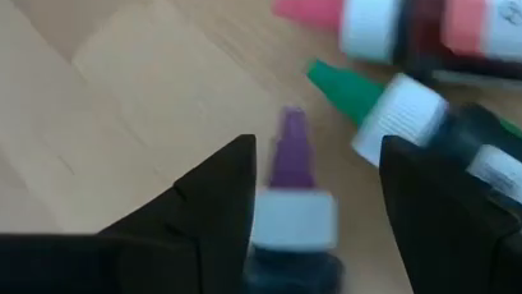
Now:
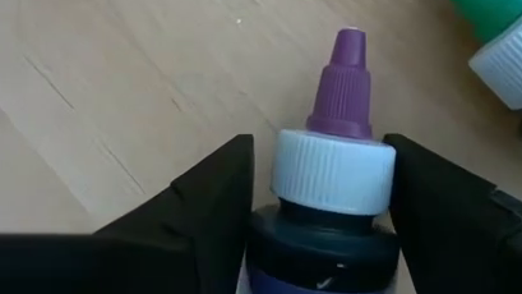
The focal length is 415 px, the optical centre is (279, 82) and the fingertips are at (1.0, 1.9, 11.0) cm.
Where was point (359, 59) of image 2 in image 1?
[302, 133]
